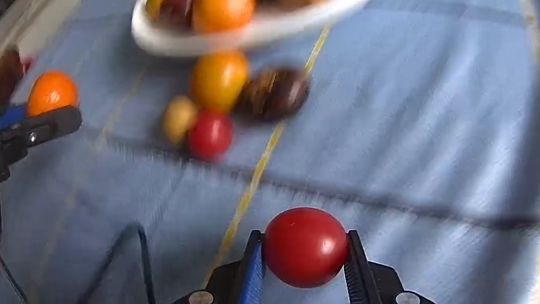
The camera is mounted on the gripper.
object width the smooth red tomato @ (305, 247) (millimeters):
30
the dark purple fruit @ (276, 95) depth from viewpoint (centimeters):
17
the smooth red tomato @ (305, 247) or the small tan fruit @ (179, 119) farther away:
small tan fruit
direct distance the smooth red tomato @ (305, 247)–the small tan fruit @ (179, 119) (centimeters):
12
